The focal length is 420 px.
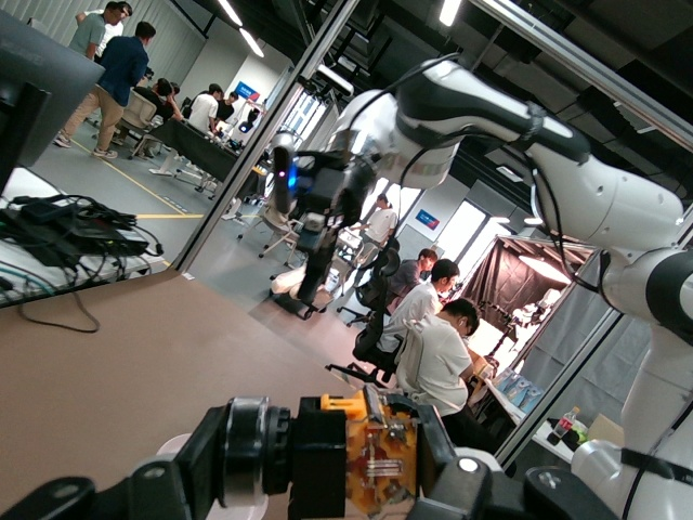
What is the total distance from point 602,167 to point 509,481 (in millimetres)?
544

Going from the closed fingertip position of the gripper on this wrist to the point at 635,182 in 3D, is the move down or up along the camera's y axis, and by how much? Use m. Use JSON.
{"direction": "up", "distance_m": 0.170}

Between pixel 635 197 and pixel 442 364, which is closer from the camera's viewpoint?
pixel 635 197

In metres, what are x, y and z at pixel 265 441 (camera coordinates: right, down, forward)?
(-0.027, 0.058, 0.136)

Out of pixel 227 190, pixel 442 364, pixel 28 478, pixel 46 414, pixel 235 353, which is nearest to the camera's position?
pixel 28 478

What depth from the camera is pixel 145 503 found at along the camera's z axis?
0.096 metres

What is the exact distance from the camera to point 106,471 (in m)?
0.559

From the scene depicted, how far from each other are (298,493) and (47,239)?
1.038m

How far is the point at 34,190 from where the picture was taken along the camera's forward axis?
110.3cm

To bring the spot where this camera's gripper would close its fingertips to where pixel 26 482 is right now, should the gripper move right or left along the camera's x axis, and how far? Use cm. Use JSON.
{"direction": "left", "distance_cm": 36.9}

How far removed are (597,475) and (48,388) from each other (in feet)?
2.834

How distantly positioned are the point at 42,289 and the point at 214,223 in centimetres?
52.3

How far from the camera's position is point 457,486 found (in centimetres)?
10.2

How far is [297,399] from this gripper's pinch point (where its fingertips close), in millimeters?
946

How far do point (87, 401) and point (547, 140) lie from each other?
0.760 meters

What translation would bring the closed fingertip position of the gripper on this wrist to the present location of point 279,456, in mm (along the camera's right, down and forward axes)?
(-12, 0, -28)

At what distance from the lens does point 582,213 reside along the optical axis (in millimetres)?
543

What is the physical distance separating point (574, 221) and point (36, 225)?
1.086 meters

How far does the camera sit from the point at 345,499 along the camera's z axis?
131 mm

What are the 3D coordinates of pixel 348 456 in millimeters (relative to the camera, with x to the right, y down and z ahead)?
(-1, 62, 136)

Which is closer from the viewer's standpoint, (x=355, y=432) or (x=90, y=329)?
(x=355, y=432)

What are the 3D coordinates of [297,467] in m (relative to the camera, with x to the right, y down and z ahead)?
(-0.017, 0.064, 0.132)

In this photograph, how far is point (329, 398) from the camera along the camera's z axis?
149 mm

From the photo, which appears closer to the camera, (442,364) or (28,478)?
(28,478)

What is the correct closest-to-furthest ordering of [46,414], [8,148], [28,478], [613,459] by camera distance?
[28,478], [46,414], [613,459], [8,148]

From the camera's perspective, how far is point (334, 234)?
577 millimetres

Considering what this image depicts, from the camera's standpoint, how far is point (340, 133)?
1.937ft
